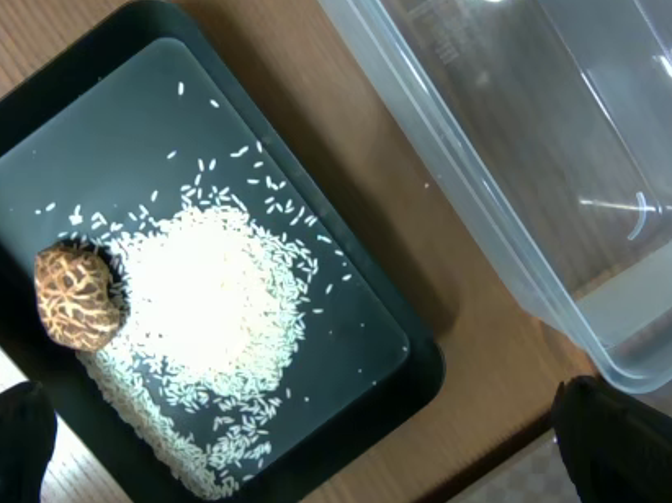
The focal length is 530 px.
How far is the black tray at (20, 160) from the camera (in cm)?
30.5
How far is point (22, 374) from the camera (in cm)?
32.1
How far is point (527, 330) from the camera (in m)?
0.343
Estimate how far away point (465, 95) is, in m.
0.327
